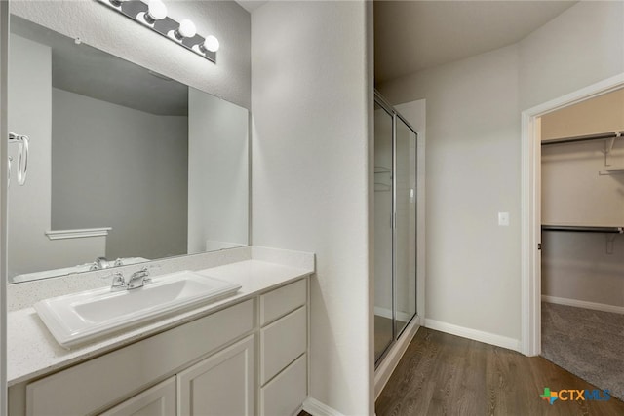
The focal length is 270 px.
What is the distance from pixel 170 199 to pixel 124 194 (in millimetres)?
238

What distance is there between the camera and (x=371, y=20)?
149cm

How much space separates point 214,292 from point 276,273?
480 mm

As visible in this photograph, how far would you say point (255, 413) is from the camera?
130cm

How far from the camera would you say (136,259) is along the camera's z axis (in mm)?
1403

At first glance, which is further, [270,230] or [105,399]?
[270,230]

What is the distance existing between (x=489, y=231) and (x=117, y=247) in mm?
2795

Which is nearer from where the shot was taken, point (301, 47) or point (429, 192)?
point (301, 47)

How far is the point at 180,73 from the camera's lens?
1.59m

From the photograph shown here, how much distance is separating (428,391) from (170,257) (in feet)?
6.11

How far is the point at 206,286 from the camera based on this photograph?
132cm

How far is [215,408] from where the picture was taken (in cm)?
112

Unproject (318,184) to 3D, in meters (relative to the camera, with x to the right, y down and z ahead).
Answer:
(0.04, -0.14, 1.60)

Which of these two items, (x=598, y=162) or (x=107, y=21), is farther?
(x=598, y=162)

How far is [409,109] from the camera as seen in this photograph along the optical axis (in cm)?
279

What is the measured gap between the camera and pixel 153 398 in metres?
0.92

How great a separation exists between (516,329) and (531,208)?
1048mm

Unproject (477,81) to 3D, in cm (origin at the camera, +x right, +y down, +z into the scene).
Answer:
(153, -117, 248)

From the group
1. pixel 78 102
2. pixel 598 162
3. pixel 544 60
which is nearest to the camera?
pixel 78 102

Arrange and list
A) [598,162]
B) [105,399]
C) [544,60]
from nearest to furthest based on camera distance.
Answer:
[105,399], [544,60], [598,162]

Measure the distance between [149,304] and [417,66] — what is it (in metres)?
2.96

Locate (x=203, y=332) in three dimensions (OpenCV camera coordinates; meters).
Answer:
(-0.43, 0.49, 1.06)

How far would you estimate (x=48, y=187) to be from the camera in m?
1.15
